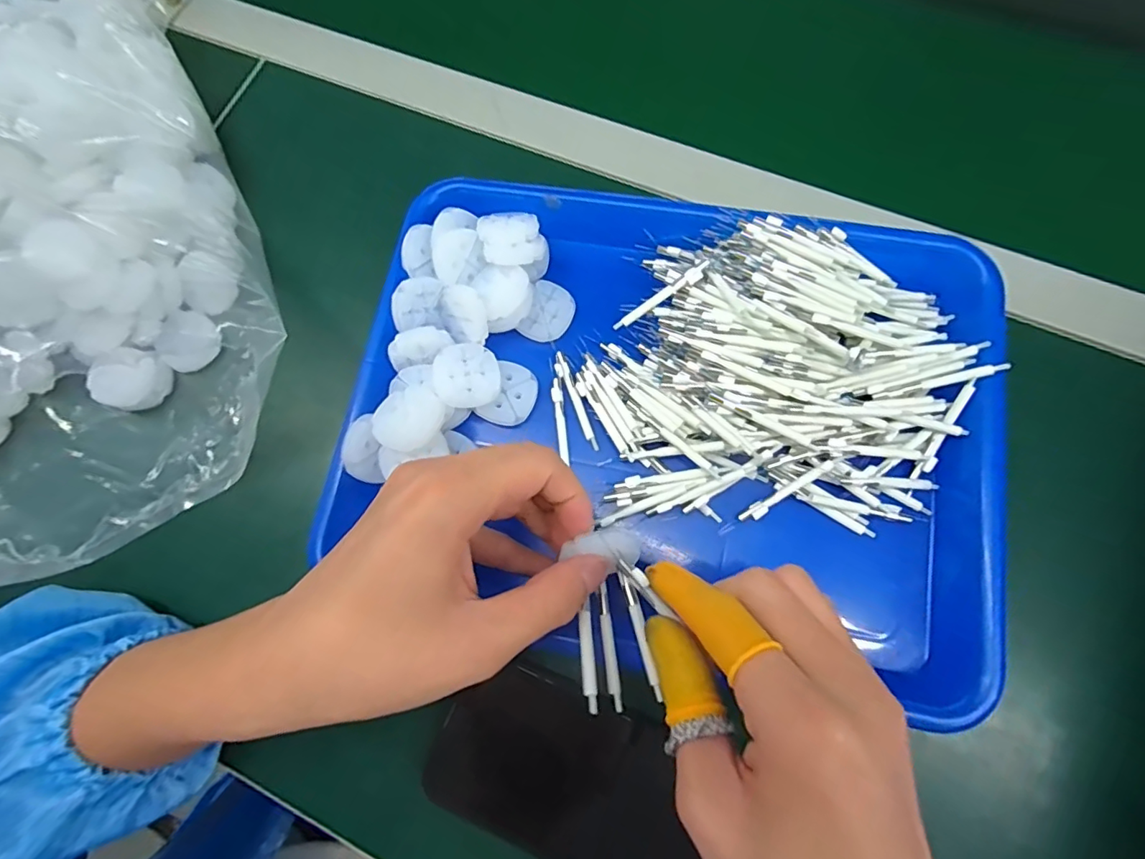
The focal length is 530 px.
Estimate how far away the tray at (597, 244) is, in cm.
27.4
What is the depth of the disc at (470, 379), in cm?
28.0
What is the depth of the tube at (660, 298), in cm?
27.9
